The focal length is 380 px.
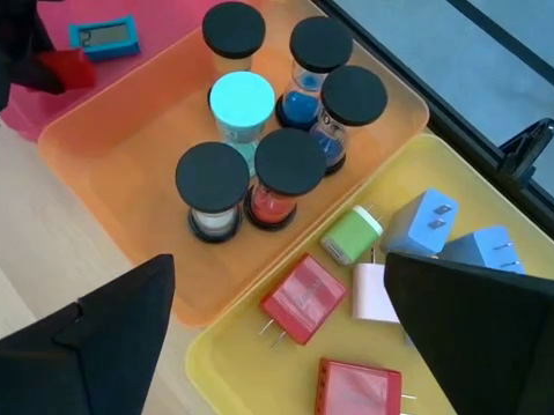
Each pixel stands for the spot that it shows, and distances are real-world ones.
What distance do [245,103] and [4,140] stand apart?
0.778 feet

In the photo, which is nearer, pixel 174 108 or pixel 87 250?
pixel 87 250

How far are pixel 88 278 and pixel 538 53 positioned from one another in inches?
74.69

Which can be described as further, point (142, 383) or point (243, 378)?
point (243, 378)

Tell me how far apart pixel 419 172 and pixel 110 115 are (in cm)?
26.6

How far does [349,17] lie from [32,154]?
33.7cm

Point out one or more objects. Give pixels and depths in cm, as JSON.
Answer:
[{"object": "orange tray", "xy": [101, 150], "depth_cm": 32.2}, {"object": "yellow tray", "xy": [228, 347], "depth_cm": 29.7}]

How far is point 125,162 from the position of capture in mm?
330

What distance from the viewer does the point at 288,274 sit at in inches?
11.54

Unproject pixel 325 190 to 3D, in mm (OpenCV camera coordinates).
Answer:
(44, -16, 348)

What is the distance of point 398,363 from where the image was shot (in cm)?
31.2

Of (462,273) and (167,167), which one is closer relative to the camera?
(462,273)

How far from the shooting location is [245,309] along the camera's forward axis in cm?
30.7

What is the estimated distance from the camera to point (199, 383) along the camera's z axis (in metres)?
0.244

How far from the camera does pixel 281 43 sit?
1.273 feet

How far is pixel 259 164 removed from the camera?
23.8cm

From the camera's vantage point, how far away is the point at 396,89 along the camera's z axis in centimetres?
32.0

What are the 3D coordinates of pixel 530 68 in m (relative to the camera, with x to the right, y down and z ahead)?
(1.002, -0.551, 1.556)
